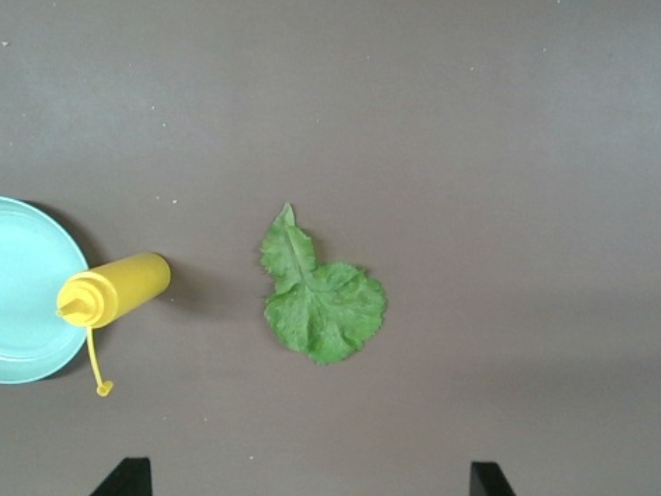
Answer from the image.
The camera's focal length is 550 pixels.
1. Is the point at x=404, y=146 more in the foreground than the point at x=101, y=386? Answer in JSON.
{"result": false}
2. Tell me the distance between the camera and the point at x=108, y=171. Measure in m. Answer in JSON.
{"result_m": 0.570}
3. Please report the distance between the lens and the point at x=490, y=421. Measure in m. Answer in JSON.
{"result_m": 0.582}
4. Work out how far the point at x=47, y=4 is from the camera's viewpoint. Measure in m. Answer in JSON.
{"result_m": 0.553}
